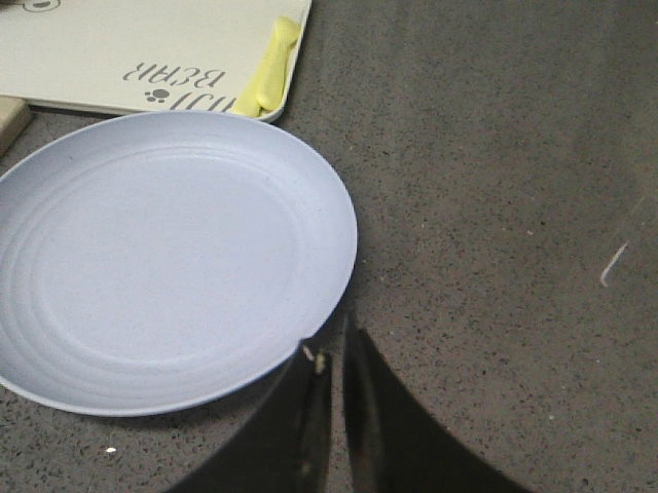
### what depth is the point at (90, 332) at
The camera is 28.5 centimetres from the point at (90, 332).

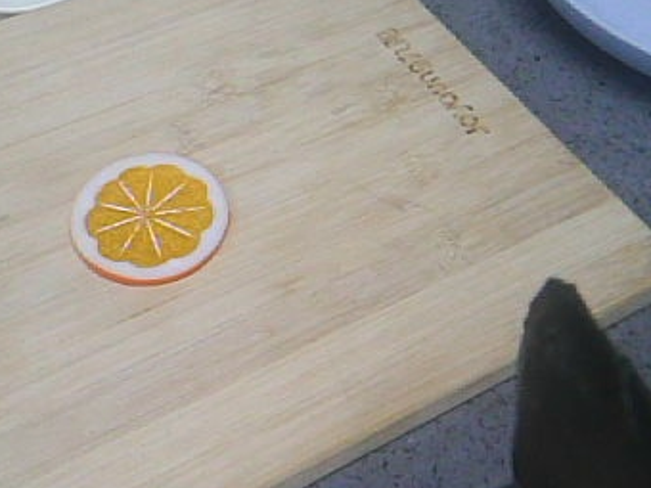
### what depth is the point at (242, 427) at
The camera is 29.5 centimetres from the point at (242, 427).

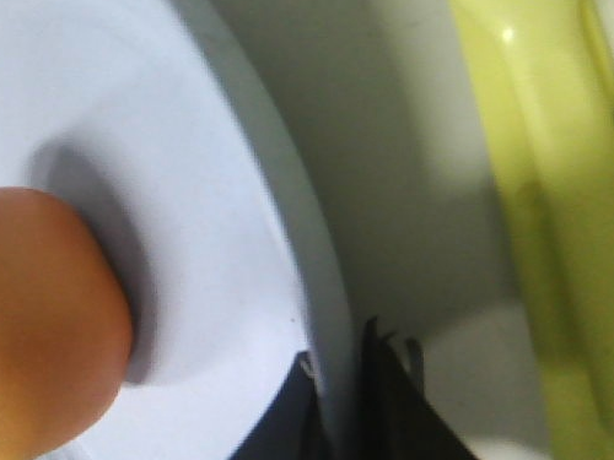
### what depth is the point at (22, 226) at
The camera is 15.4 centimetres from the point at (22, 226).

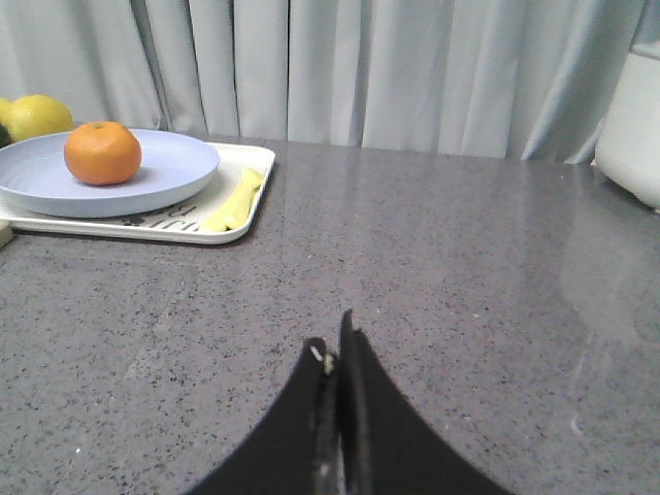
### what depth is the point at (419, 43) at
The camera is 69.0 centimetres from the point at (419, 43).

